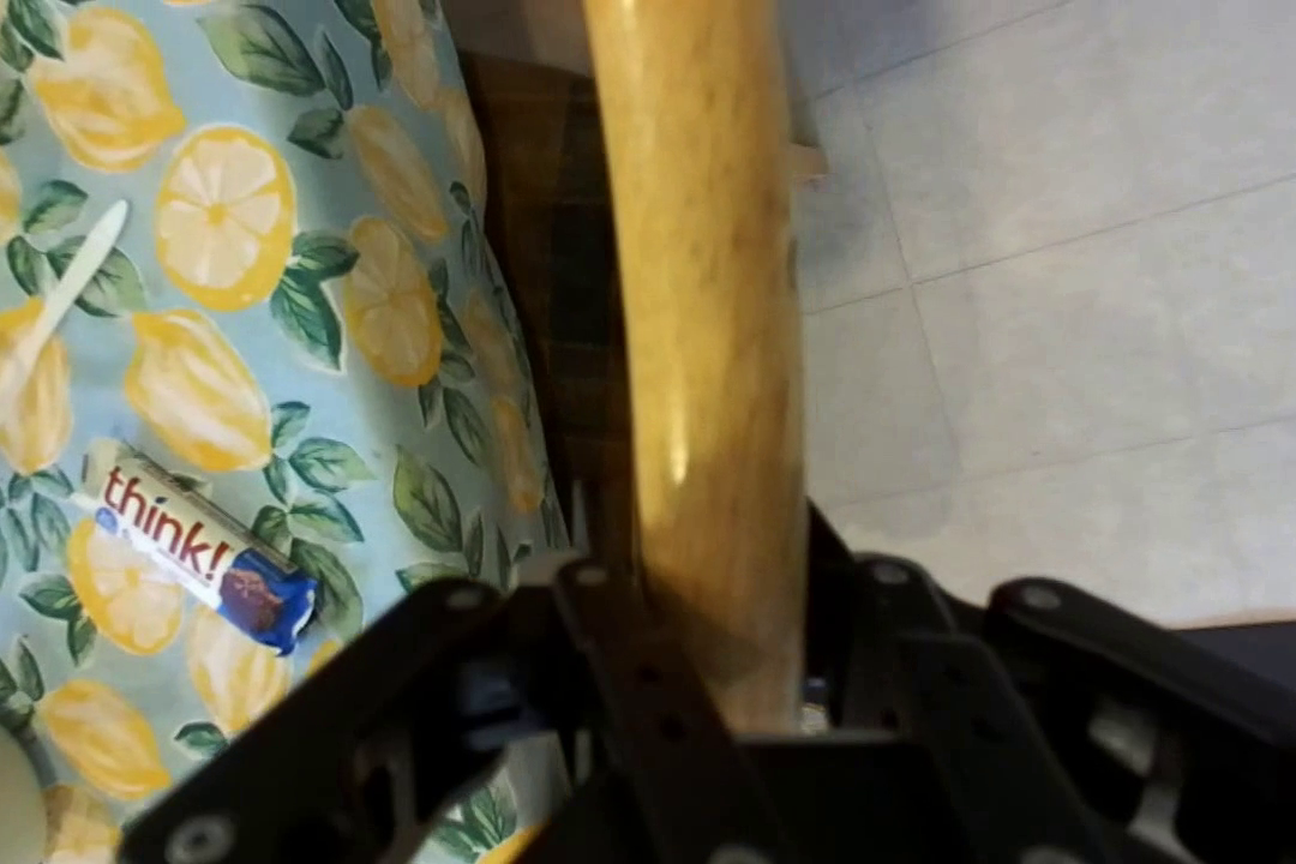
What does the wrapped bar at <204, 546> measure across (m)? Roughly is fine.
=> 0.04 metres.
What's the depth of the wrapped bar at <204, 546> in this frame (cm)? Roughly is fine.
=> 40 centimetres.
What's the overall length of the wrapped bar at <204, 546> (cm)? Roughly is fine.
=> 13 centimetres.
